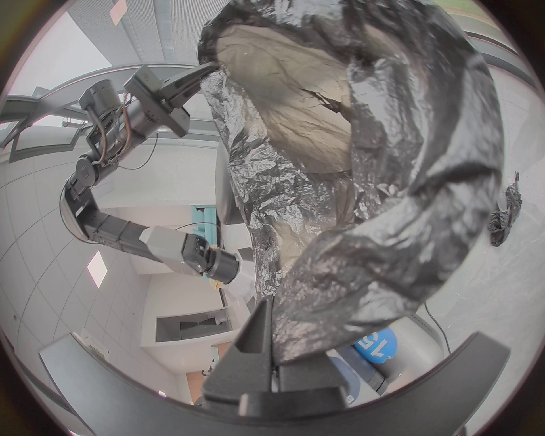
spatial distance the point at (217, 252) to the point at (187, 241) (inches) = 3
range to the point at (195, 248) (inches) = 12
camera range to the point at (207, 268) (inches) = 13
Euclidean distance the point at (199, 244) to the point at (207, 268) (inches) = 2
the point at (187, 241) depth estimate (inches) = 13
